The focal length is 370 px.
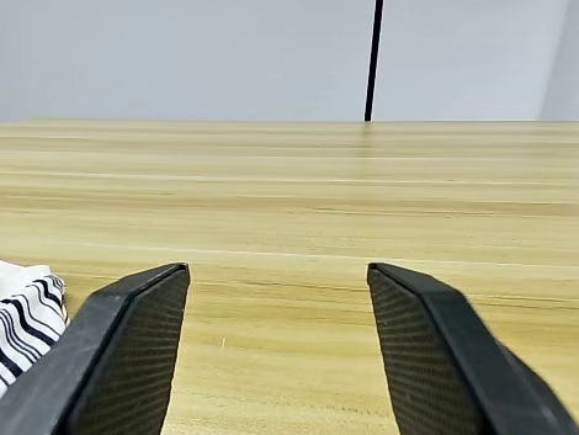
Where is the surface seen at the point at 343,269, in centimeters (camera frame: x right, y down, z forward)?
(3.6, 3.5, 24.8)

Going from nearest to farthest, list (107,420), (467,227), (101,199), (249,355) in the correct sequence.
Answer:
1. (107,420)
2. (249,355)
3. (467,227)
4. (101,199)

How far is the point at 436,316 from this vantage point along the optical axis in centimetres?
6.5

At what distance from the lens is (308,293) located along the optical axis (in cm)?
22.2

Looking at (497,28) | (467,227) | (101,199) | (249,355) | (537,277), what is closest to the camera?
(249,355)

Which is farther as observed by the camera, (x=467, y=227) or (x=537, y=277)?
(x=467, y=227)

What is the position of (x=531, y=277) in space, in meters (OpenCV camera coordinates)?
(0.152, 0.038, 0.235)

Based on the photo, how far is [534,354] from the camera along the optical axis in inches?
6.80

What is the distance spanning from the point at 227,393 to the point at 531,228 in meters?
0.276

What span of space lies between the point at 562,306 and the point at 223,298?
0.191 m

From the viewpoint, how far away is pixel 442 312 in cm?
6.6

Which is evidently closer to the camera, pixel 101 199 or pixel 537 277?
pixel 537 277

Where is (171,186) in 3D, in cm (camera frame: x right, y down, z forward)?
(-13.5, -3.5, 43.3)

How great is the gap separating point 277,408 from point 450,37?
3.481 feet

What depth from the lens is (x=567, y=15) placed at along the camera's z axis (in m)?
0.935

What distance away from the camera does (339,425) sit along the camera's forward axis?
0.139 m

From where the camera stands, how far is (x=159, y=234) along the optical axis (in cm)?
30.4

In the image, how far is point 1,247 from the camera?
0.934 ft

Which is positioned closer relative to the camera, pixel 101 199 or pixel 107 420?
pixel 107 420

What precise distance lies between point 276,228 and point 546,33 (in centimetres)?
100.6

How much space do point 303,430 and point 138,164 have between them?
0.482 metres

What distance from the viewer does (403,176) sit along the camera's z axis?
0.454m

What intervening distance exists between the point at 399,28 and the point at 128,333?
3.558ft
